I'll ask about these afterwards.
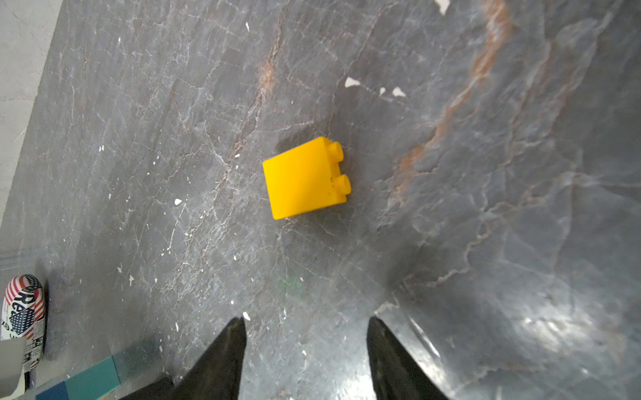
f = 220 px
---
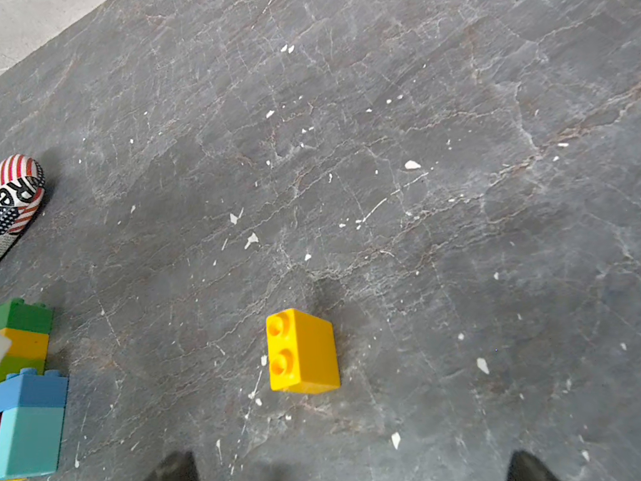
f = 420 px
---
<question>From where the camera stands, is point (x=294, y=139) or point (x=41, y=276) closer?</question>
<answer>The closer one is point (x=294, y=139).</answer>
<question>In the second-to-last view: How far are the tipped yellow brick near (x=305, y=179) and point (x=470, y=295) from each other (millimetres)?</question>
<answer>About 87 millimetres, straight-line.</answer>
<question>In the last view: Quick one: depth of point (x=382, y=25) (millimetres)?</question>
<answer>Estimated at 278 millimetres.</answer>
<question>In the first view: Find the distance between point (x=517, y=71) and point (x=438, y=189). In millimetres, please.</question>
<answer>I'd say 50 millimetres.</answer>
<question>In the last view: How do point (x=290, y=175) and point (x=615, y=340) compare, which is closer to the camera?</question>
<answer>Point (x=615, y=340) is closer.</answer>
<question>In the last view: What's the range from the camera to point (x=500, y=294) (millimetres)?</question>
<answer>Roughly 187 millimetres.</answer>
